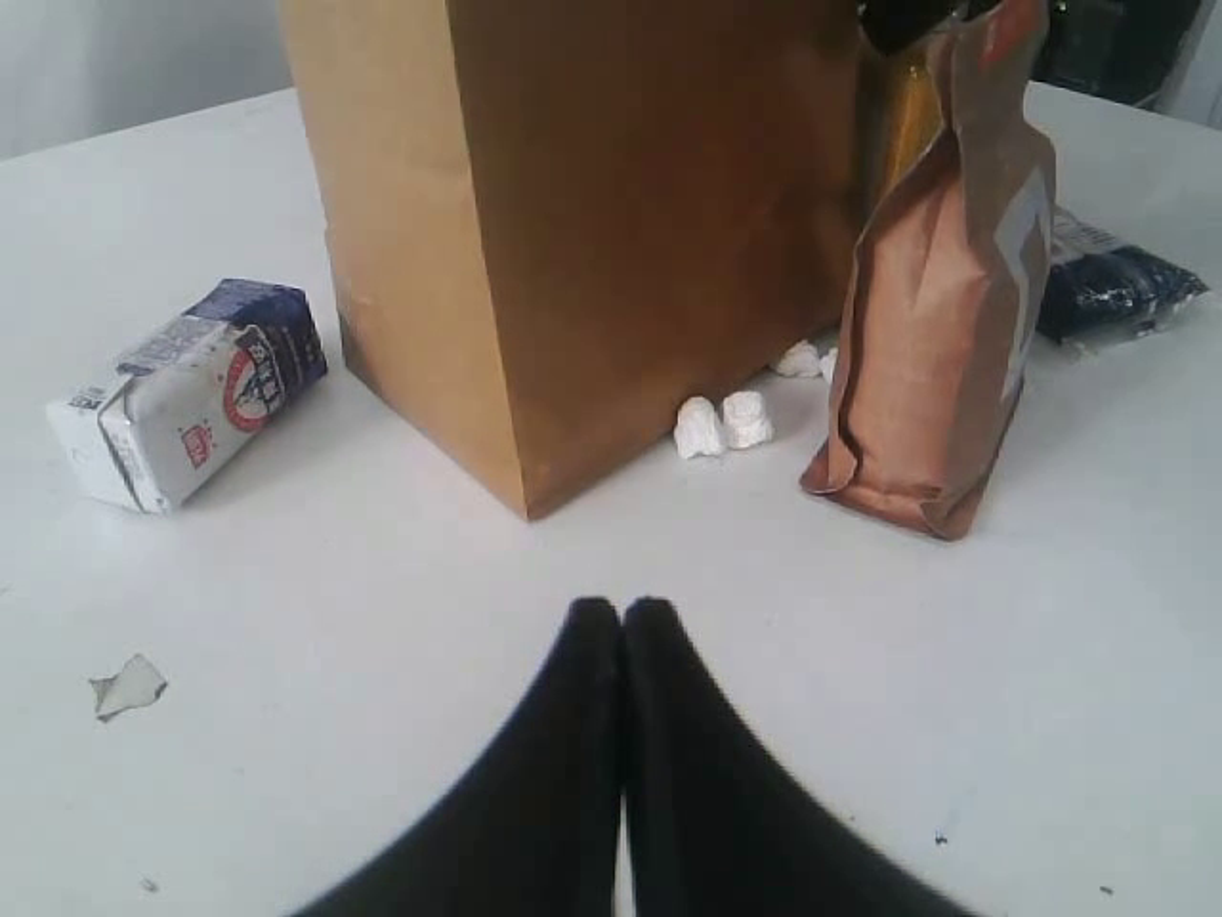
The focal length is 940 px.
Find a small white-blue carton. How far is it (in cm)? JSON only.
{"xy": [193, 392], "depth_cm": 35.7}
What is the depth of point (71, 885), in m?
0.252
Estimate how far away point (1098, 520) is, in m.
0.366
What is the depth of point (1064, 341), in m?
0.462
